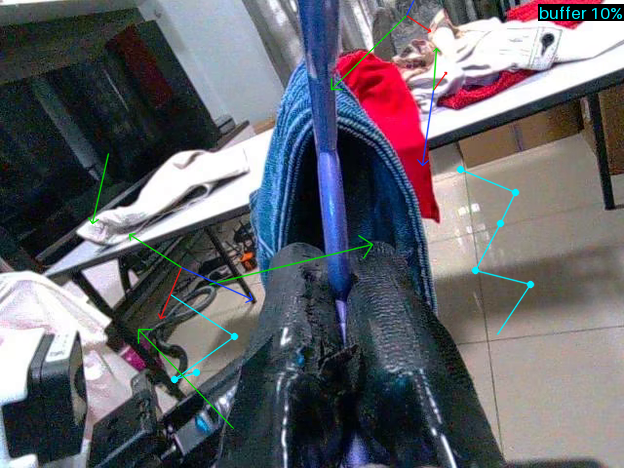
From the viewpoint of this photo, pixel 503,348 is 103cm away.
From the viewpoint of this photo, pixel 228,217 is 83cm away.
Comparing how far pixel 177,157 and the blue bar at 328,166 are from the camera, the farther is pixel 177,157.
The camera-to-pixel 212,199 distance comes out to 94cm.
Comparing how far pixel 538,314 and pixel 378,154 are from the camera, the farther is pixel 538,314.
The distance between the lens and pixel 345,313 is 7cm.
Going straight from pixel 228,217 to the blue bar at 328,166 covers 77cm.
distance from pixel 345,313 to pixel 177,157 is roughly 125cm
